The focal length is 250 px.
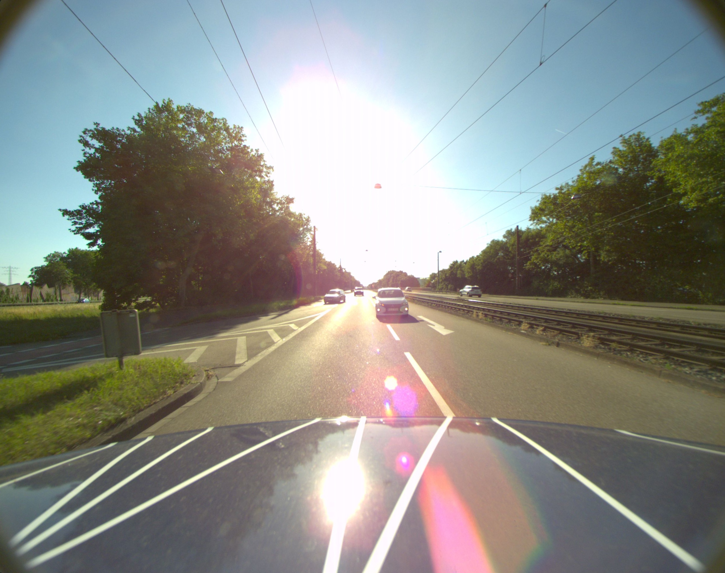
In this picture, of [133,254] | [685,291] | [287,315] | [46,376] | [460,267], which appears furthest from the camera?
[460,267]

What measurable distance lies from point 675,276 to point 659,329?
19922 mm

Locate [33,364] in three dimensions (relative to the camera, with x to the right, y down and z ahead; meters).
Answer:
(-8.82, 1.99, 6.79)

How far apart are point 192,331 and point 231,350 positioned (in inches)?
241

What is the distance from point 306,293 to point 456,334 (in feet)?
149

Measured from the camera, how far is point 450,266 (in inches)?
2800

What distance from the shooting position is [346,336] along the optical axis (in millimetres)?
8746

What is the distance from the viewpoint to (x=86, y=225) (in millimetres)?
17229

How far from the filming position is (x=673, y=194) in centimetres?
2022

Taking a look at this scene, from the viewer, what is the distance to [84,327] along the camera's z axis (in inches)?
502

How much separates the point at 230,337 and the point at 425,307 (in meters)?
13.0

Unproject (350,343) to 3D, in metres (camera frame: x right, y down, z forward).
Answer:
(-0.41, 1.63, 7.72)

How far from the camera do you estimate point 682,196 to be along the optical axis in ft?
67.9

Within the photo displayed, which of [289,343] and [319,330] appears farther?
[319,330]

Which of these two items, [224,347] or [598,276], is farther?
[598,276]

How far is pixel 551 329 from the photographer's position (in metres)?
9.52

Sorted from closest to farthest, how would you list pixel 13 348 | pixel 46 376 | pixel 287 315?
1. pixel 46 376
2. pixel 13 348
3. pixel 287 315

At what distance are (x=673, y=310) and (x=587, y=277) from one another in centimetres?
1342

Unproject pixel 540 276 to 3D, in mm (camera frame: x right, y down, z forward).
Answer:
(26362, -1918, 38089)

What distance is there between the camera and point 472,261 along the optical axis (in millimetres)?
55769

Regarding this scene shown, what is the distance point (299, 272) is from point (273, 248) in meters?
18.5

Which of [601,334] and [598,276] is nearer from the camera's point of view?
[601,334]

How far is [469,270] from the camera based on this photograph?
54925 mm
